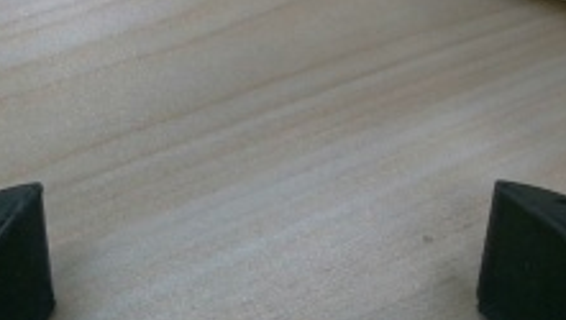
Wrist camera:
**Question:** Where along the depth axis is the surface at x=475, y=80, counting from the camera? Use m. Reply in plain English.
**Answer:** In this image, the depth of the surface at x=475, y=80 is roughly 0.135 m.

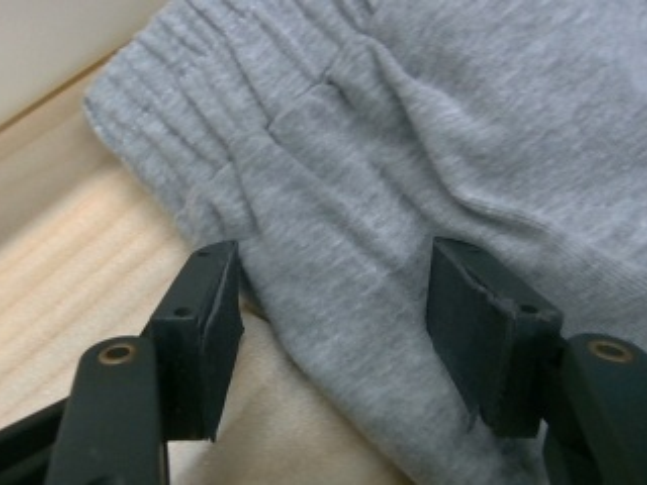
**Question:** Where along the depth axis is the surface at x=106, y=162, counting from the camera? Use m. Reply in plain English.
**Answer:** In this image, the depth of the surface at x=106, y=162 is roughly 0.132 m.

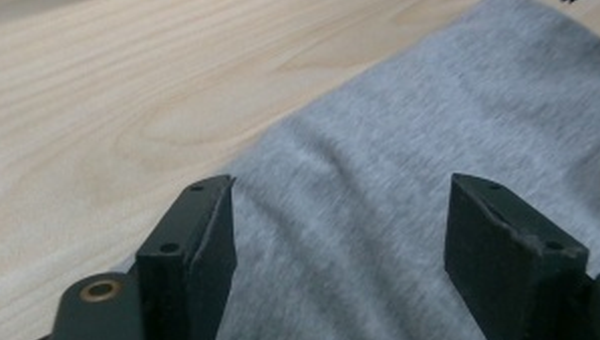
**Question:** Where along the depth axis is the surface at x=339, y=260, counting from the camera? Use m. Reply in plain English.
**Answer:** In this image, the depth of the surface at x=339, y=260 is roughly 0.124 m.

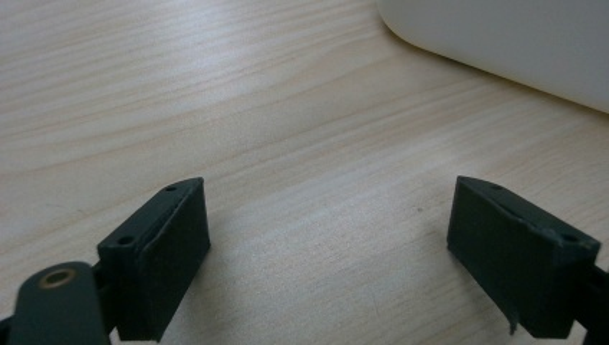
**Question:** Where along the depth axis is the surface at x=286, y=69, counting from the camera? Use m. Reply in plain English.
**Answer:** In this image, the depth of the surface at x=286, y=69 is roughly 0.142 m.

